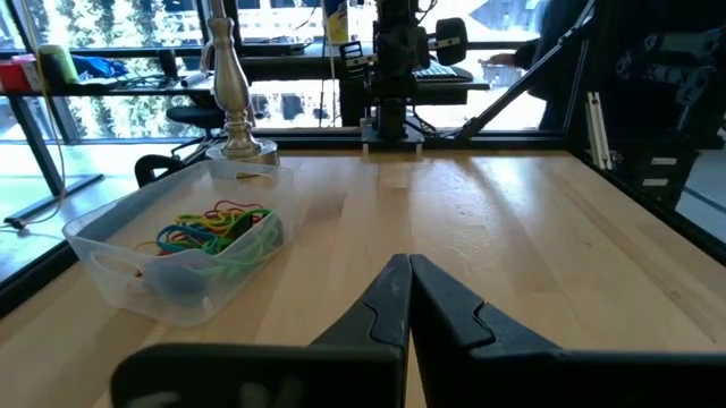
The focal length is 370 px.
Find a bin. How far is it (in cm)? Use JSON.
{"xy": [108, 263], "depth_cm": 30.9}
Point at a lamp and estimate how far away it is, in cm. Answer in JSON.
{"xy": [230, 108], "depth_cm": 57.2}
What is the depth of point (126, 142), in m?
3.31
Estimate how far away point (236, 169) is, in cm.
59.9
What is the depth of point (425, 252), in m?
0.42
